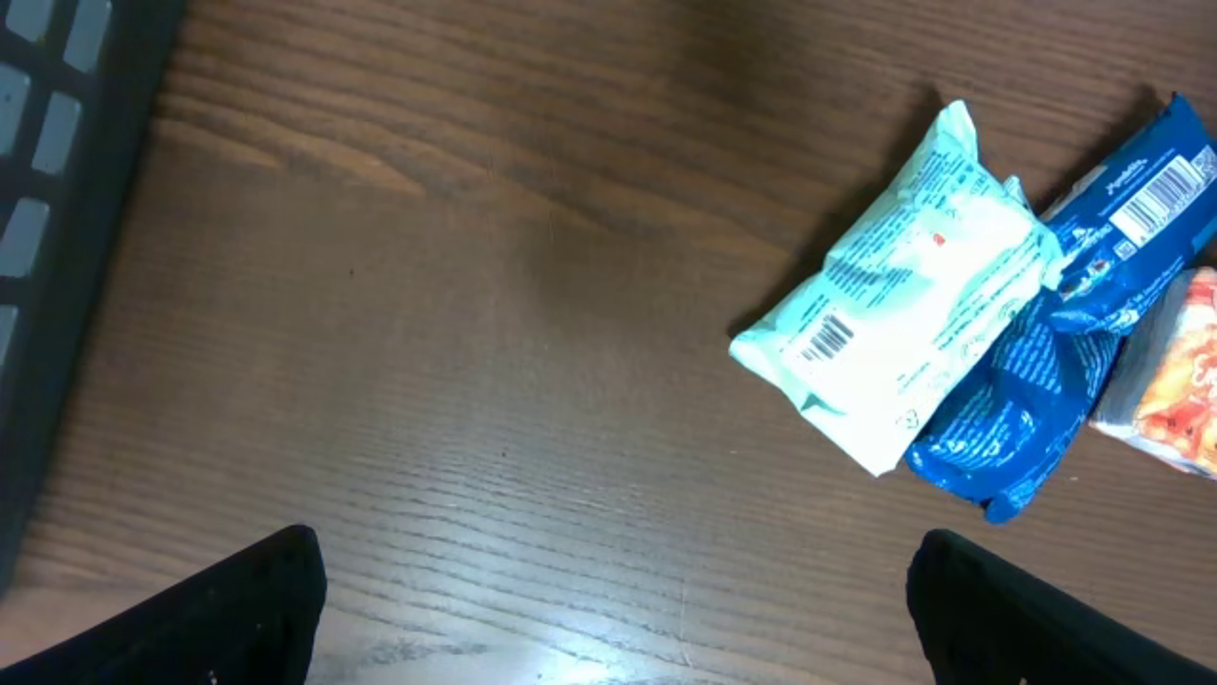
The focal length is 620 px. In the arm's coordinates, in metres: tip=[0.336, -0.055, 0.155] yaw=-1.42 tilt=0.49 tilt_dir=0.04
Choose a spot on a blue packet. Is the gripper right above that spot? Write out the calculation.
Blue packet: pixel (1134, 219)
Going straight down, the gripper lands at: (587, 435)
Gap right in the picture ≈ 0.213 m
Gap up in the picture ≈ 0.089 m
Picture right, in the arm's axes = (cos(yaw), sin(yaw)) = (cos(-1.42), sin(-1.42)) = (0.150, -0.989)
Picture up, in the arm's axes = (-sin(yaw), cos(yaw)) = (0.989, 0.150)
Move = gap right × picture right + gap up × picture up = 0.213 × (0.150, -0.989) + 0.089 × (0.989, 0.150) = (0.120, -0.197) m
New position = tip + move = (0.336, -0.055) + (0.120, -0.197) = (0.456, -0.252) m
Distance to move = √(0.120² + (-0.197)²) = 0.231 m
Lined up (within 0.02 m)? 0.231 ≥ 0.02, so no
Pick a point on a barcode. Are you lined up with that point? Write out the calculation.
Barcode: pixel (833, 333)
Going straight down, the gripper lands at: (587, 435)
Gap right in the picture ≈ 0.095 m
Gap up in the picture ≈ 0.043 m
Picture right, in the arm's axes = (cos(yaw), sin(yaw)) = (cos(-1.42), sin(-1.42)) = (0.150, -0.989)
Picture up, in the arm's axes = (-sin(yaw), cos(yaw)) = (0.989, 0.150)
Move = gap right × picture right + gap up × picture up = 0.095 × (0.150, -0.989) + 0.043 × (0.989, 0.150) = (0.057, -0.088) m
New position = tip + move = (0.336, -0.055) + (0.057, -0.088) = (0.393, -0.143) m
Distance to move = √(0.057² + (-0.088)²) = 0.105 m
Lined up (within 0.02 m)? 0.105 ≥ 0.02, so no
